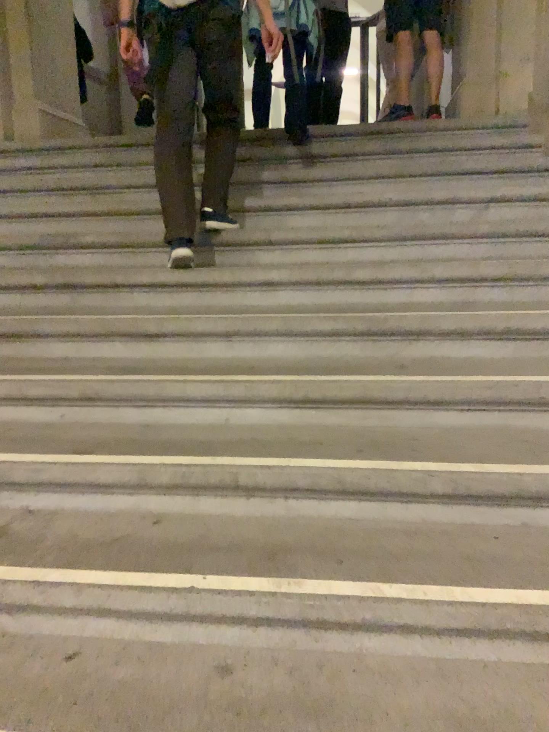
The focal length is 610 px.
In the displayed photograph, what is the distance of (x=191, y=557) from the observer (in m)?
1.42

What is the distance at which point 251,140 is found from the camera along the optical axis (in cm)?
359

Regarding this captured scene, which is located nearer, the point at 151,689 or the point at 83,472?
the point at 151,689

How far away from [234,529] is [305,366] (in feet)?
2.07

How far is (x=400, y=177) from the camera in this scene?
3.02m

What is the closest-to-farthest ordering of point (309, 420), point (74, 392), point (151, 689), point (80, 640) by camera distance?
point (151, 689) < point (80, 640) < point (309, 420) < point (74, 392)

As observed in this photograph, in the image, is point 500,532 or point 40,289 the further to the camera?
point 40,289

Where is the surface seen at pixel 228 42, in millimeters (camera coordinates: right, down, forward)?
(-184, -1303, 2531)

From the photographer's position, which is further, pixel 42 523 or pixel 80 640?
pixel 42 523

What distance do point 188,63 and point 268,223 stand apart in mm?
749

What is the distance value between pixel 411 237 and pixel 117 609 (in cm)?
191

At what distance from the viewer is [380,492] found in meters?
1.55

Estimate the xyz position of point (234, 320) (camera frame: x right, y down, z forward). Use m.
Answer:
(-0.14, -0.14, 2.26)

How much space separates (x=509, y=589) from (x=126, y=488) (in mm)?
976

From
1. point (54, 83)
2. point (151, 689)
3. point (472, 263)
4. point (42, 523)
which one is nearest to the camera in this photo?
point (151, 689)

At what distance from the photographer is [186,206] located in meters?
2.62

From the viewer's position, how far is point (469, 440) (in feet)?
5.59

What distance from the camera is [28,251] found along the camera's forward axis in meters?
2.73

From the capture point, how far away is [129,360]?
2.10 meters

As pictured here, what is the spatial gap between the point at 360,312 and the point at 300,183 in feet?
3.72

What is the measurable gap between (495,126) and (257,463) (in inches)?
114

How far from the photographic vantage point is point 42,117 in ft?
14.2

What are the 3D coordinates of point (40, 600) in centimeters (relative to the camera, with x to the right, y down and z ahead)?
(-53, 55, 138)
